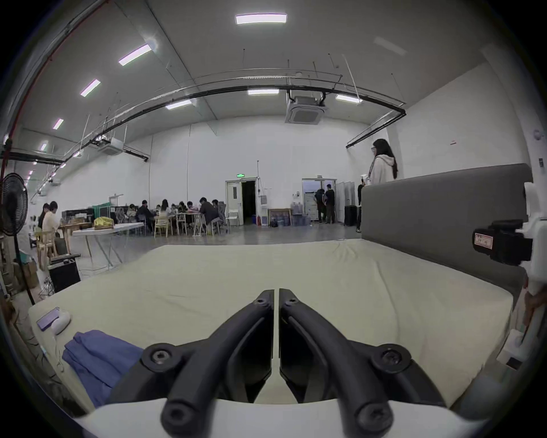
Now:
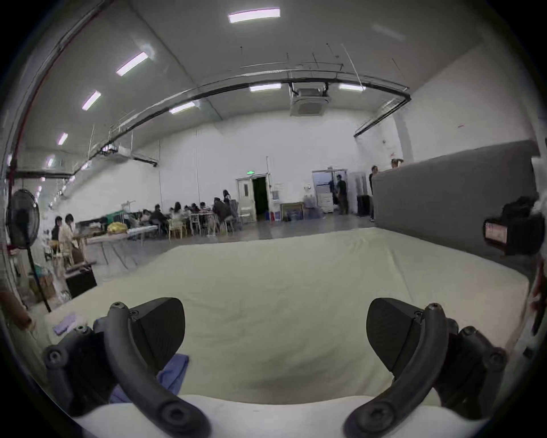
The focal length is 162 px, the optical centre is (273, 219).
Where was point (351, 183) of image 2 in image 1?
[340, 193]
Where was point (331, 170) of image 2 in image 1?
[320, 179]
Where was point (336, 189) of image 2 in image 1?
[324, 198]
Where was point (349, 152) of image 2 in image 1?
[340, 163]
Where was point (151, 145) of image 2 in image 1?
[144, 139]
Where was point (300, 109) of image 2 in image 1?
[296, 117]
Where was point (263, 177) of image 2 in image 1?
[253, 181]
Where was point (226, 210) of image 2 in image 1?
[214, 211]
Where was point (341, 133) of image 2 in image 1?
[334, 143]
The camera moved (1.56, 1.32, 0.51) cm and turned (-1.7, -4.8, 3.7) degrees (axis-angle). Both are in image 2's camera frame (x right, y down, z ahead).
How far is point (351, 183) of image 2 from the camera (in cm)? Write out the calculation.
Match in image 1: (340, 193)
Lens distortion: too large to triangulate
Estimated depth: about 659.4 cm
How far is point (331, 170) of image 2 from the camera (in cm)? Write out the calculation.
Match in image 1: (320, 179)
Lens distortion: small
With the camera's turn undone = (320, 179) rotated by (1.7, 4.8, -3.7) degrees = (333, 169)
Parallax in x = 333 - 331 = 2 px, too small to triangulate
Estimated depth: about 704.0 cm
